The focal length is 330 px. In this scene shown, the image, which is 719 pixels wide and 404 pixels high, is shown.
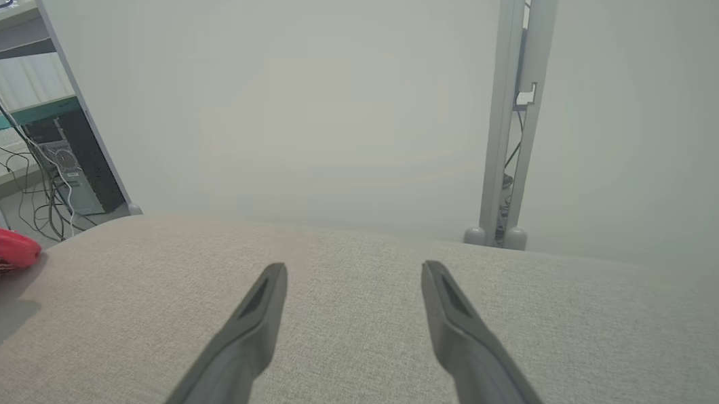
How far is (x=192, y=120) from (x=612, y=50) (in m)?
0.796

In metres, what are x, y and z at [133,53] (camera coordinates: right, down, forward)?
(-0.500, -0.327, 0.758)

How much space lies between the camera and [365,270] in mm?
357

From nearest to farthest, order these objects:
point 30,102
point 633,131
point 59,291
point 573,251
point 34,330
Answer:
point 34,330
point 59,291
point 633,131
point 573,251
point 30,102

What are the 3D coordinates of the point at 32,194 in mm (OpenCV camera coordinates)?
(-2080, -58, 2044)

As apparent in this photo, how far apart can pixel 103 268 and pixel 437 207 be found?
1.856ft

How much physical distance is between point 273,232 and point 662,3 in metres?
0.601

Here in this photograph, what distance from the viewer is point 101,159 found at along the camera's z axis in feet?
5.311

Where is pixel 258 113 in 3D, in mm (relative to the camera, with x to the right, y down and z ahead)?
(-214, -184, 726)

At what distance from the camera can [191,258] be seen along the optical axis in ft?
1.347

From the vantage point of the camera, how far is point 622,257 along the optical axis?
0.607 metres

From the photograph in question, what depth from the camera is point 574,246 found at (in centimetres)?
63.7

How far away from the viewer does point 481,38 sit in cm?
54.9

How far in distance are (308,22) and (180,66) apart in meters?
0.314

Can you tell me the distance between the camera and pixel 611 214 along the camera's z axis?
0.589m

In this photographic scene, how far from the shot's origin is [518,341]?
0.251 metres

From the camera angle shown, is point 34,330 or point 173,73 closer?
point 34,330

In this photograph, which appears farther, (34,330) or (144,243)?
(144,243)

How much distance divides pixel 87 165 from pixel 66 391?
5.480 feet

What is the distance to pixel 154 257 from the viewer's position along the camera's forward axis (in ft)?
1.378

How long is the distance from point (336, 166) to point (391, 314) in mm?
474

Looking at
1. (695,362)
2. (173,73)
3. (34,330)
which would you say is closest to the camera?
(695,362)
